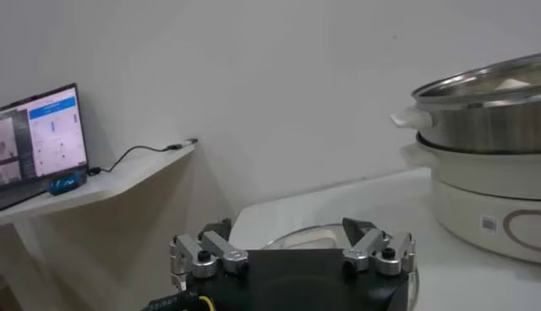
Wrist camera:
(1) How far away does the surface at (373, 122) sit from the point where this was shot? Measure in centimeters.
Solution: 68.7 centimeters
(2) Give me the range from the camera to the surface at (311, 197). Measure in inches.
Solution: 27.7 inches
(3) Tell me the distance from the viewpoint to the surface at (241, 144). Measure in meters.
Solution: 0.748 meters
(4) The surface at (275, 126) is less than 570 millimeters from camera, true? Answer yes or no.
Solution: no
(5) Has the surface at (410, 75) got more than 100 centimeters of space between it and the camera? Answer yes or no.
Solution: no
